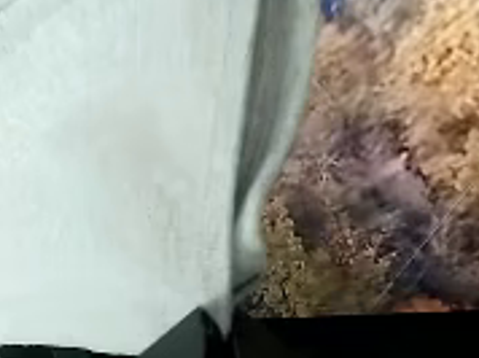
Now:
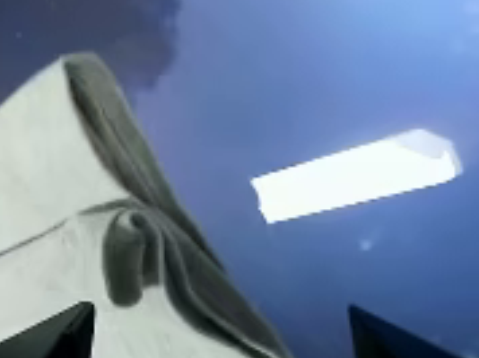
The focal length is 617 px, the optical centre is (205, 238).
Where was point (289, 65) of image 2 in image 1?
out of view
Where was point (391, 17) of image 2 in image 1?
out of view
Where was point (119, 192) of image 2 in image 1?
out of view
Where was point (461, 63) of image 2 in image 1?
out of view
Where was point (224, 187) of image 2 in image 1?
out of view
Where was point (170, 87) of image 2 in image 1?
out of view
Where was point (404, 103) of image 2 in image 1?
out of view
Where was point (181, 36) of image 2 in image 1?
out of view
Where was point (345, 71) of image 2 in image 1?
out of view
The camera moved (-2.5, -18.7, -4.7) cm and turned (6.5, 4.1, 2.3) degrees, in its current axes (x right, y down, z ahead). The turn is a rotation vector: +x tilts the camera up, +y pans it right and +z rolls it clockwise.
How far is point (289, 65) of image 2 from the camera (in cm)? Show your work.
Same point in image 1: out of view, so can't triangulate
Depth by eye ≈ 19.9 cm
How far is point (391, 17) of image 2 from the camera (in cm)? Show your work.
Same point in image 1: out of view, so can't triangulate
Depth by eye ≈ 17.8 cm
